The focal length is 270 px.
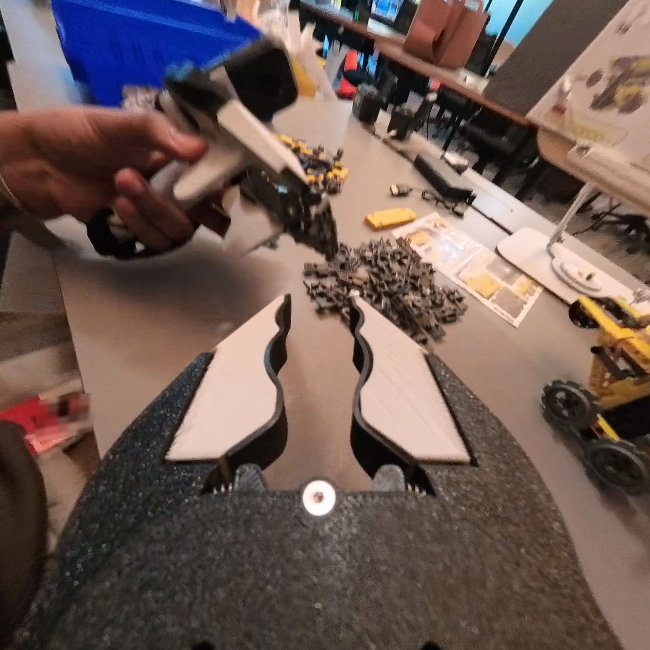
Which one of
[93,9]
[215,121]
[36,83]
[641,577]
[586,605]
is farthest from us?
[36,83]

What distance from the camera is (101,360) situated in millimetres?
179

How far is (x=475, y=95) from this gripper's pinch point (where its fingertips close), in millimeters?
1924

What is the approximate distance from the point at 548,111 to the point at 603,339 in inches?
11.43

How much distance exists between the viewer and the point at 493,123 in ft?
5.052

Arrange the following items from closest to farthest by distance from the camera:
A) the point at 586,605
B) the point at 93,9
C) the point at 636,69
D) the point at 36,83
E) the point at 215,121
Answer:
the point at 586,605, the point at 215,121, the point at 636,69, the point at 93,9, the point at 36,83

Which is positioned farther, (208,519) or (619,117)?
(619,117)

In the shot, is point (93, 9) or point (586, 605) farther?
point (93, 9)

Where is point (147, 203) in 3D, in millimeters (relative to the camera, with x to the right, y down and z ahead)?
(-113, -77, 173)

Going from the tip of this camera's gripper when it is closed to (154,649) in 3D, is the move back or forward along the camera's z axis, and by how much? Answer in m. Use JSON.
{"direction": "back", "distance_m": 0.116}

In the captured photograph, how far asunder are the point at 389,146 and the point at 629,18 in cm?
36.0

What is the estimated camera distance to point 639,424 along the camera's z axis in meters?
0.207

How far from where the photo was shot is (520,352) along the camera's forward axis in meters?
0.286

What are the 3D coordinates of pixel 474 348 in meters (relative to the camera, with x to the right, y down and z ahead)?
(0.151, 0.023, 0.274)

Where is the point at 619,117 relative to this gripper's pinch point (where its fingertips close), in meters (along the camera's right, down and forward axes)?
(0.314, -0.207, 0.138)

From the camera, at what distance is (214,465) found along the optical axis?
0.061 metres

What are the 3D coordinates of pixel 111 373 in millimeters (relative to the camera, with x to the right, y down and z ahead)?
(-138, 31, 176)

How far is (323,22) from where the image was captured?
2.169m

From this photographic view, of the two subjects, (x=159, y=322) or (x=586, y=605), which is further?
(x=159, y=322)

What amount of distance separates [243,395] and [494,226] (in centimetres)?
53.6

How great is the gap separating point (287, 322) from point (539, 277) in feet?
1.397

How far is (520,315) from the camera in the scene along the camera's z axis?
1.075 ft

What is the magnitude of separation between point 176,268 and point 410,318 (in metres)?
0.218

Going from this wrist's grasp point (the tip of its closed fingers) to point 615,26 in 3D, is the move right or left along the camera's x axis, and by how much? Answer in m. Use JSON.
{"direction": "right", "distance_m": 0.315}

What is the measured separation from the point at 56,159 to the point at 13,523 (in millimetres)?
215

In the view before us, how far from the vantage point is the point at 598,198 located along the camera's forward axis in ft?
10.870

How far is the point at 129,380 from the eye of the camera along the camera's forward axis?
0.577 feet
